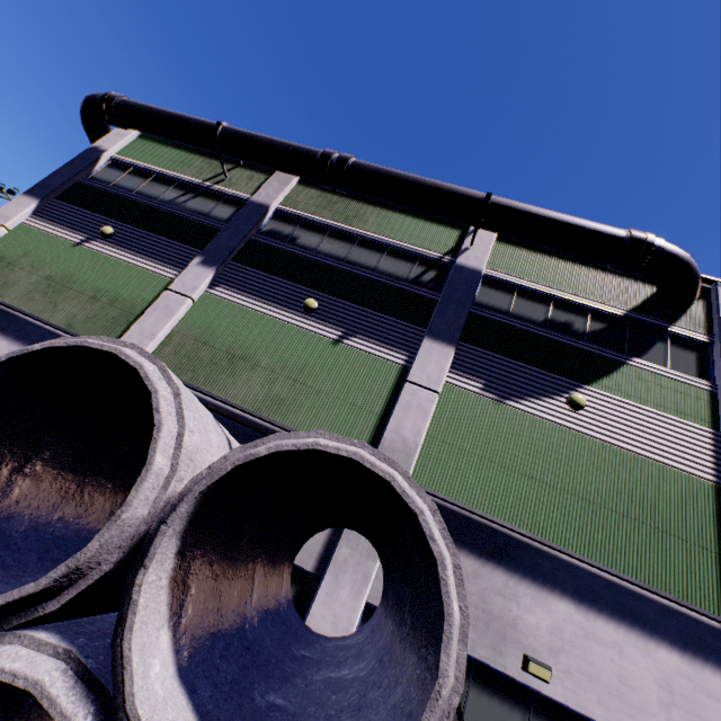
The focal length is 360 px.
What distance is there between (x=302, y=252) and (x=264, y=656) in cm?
1110

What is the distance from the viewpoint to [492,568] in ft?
25.5

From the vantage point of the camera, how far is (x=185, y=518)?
237 cm

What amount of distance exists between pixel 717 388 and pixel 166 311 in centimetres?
1595

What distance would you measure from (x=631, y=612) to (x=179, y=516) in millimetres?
9415

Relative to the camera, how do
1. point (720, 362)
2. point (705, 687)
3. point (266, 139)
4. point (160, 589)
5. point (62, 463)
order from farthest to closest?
point (266, 139), point (720, 362), point (705, 687), point (62, 463), point (160, 589)

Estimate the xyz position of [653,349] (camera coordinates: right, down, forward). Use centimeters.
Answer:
(876, -32, 1076)

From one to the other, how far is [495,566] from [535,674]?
1.80 metres

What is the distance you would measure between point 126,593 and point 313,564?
251 inches

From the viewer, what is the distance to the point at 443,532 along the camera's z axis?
236 centimetres

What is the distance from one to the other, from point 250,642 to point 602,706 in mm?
7251

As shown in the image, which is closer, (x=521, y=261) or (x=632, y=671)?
(x=632, y=671)

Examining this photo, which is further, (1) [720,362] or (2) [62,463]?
(1) [720,362]

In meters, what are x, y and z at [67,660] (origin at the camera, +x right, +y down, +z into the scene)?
(-1.64, 1.68, 2.02)

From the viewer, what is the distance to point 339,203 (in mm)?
13828

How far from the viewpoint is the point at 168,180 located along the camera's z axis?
48.0 ft

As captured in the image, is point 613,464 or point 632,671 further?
point 613,464

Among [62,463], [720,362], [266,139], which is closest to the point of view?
[62,463]

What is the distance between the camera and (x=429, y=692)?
6.27 feet

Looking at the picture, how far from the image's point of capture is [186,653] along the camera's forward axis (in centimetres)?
247

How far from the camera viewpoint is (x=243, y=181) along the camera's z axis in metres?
14.4

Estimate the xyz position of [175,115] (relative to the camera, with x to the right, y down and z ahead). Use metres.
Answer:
(-7.02, -9.28, 13.65)

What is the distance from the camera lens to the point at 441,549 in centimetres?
221
